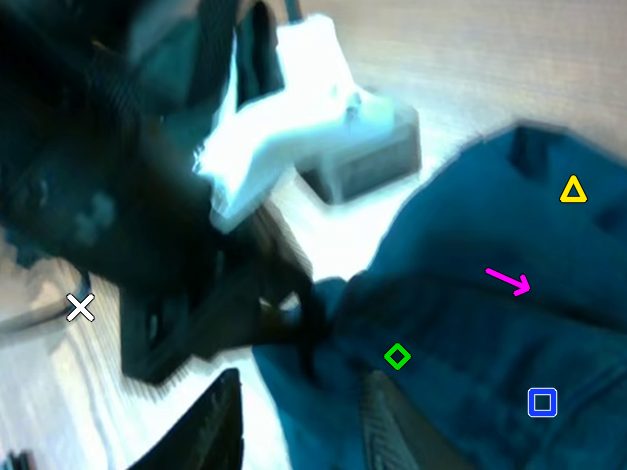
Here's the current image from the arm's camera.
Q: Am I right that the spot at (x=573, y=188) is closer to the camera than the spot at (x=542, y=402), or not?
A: no
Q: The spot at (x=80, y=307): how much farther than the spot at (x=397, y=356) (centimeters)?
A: 29.8
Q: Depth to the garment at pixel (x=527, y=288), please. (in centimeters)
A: 23.3
